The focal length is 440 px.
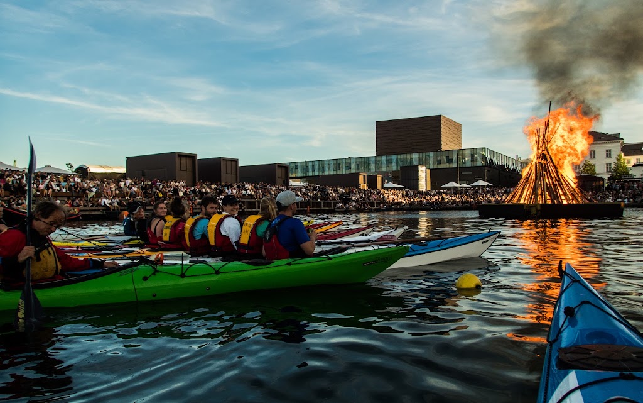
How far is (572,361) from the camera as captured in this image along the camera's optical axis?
3180mm

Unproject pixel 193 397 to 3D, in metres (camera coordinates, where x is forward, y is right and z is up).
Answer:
(3.77, -1.09, -1.67)

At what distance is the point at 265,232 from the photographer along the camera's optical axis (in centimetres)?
770

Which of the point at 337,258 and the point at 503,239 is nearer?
the point at 337,258

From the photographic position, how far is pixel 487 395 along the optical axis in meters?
3.70

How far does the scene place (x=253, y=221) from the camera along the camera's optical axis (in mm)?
8062

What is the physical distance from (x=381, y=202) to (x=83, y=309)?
2104 inches

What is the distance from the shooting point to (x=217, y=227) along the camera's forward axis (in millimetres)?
8609

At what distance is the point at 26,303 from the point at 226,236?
348cm

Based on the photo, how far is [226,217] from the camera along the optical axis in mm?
8531

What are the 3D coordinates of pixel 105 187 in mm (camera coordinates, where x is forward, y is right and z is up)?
(35156, -17190, 1101)

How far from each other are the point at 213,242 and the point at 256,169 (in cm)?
4959

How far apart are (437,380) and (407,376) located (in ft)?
0.91

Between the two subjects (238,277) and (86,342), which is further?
(238,277)

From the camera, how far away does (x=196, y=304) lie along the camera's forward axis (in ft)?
23.0

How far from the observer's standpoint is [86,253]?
10195 millimetres

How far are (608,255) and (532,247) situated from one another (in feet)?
7.87

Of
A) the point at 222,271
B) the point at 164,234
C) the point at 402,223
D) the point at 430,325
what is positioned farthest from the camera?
the point at 402,223

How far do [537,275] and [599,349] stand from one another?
606 centimetres

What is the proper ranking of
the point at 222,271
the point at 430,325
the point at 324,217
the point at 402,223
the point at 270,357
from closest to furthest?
1. the point at 270,357
2. the point at 430,325
3. the point at 222,271
4. the point at 402,223
5. the point at 324,217

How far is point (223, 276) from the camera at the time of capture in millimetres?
7312

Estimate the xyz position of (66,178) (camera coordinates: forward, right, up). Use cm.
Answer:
(3425, -1977, 180)

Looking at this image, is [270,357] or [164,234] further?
[164,234]
